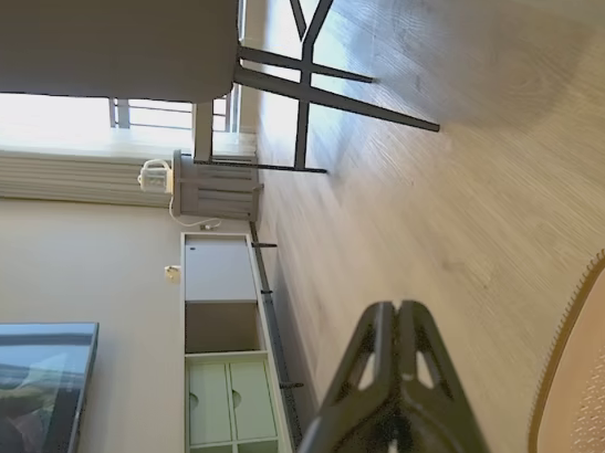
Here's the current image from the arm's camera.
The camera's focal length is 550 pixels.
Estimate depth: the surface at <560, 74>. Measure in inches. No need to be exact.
Approx. 28 in
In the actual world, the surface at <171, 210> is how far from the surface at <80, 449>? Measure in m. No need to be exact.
Approx. 1.51 m
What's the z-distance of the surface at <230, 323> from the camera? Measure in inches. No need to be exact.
Approx. 103 in
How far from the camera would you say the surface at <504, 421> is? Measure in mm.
Approx. 842 mm
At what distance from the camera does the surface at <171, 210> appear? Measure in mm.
Approx. 3463 mm
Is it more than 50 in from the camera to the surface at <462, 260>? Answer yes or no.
No
